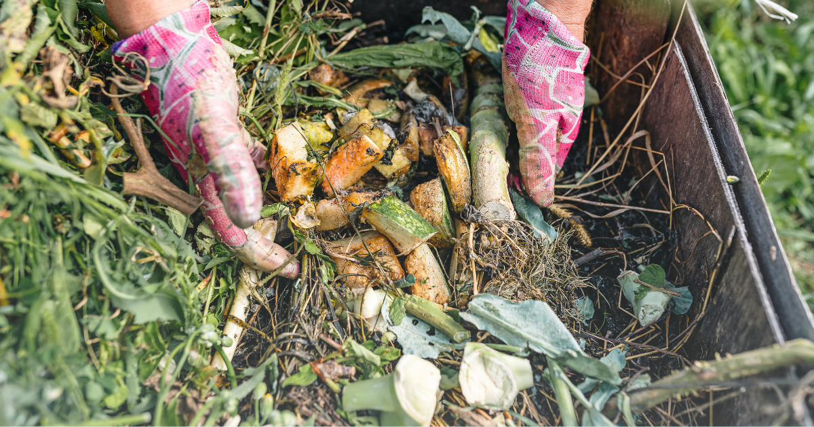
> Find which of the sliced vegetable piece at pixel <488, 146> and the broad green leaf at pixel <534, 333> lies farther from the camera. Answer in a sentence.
It would be the sliced vegetable piece.
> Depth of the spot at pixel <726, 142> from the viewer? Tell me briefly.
Roughly 51.5 cm.
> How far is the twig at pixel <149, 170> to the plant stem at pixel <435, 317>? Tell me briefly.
approx 29.8 cm
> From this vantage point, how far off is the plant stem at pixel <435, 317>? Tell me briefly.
Roughly 50.6 cm.
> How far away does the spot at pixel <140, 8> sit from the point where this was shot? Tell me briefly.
About 46.6 cm.
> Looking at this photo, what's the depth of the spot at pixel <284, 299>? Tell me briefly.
Around 54.1 cm.
